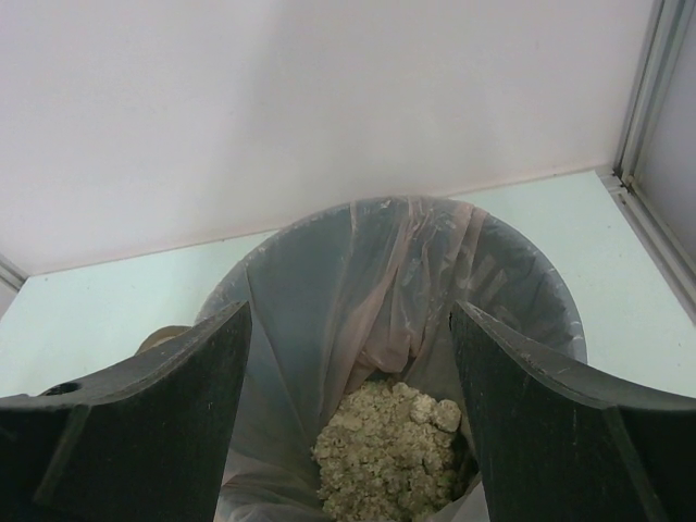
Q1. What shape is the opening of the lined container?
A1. Round

Q2. what is distance of point (x=44, y=223) to the camera
Use centimeters. Answer in a sentence.
A2. Point (x=44, y=223) sits about 76.9 centimeters away.

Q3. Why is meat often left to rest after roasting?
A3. Resting lets the juices redistribute, so the meat stays moist when it is cut.

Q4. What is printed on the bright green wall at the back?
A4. The wall is plain white, with no print.

Q5. Between point (x=318, y=33) and the bagged bin at (x=326, y=283), which is further from where the shot was taken? Tell me briefly.
A5. Point (x=318, y=33), by depth.

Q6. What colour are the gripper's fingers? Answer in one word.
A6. Black

Q7. Distance from camera: which is greater, point (x=216, y=487) or point (x=183, y=224)? Tell me briefly.
A7. Farther: point (x=183, y=224)

